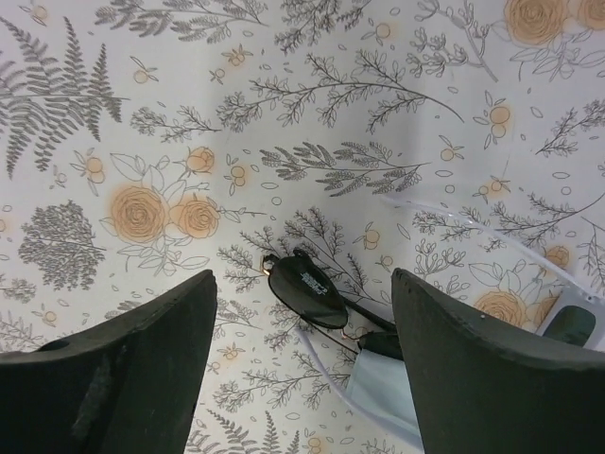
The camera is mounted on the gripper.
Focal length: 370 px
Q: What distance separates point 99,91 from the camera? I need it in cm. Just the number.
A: 24.1
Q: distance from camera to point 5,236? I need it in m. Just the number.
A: 0.255
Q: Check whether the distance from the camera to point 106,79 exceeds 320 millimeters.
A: nope
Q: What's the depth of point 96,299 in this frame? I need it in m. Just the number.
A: 0.261
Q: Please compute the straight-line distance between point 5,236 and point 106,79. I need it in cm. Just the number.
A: 13.1
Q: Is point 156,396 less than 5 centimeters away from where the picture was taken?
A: nope
